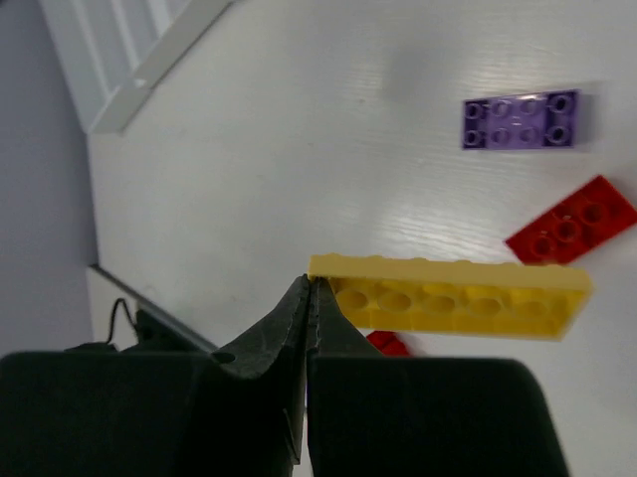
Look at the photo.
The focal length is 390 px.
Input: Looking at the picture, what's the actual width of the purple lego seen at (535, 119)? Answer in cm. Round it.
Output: 3cm
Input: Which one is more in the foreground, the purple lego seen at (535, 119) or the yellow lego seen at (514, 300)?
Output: the yellow lego
